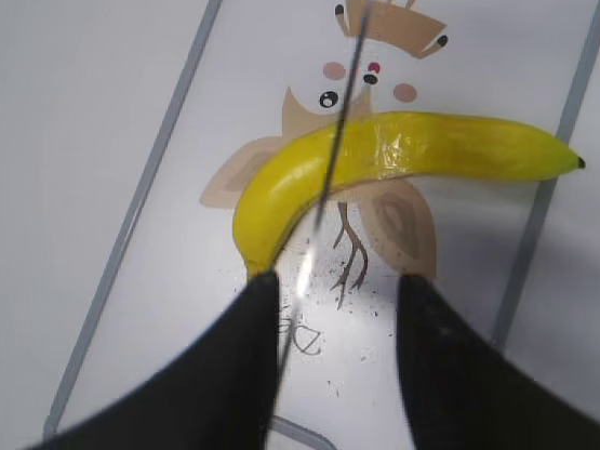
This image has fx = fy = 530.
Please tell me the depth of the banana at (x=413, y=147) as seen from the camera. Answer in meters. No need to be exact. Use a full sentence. Seen from the camera, the banana at (x=413, y=147) lies at a depth of 0.27 m.
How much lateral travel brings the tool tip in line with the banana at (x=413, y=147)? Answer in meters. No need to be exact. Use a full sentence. The left-right offset of the banana at (x=413, y=147) with respect to the end effector is 0.04 m right.
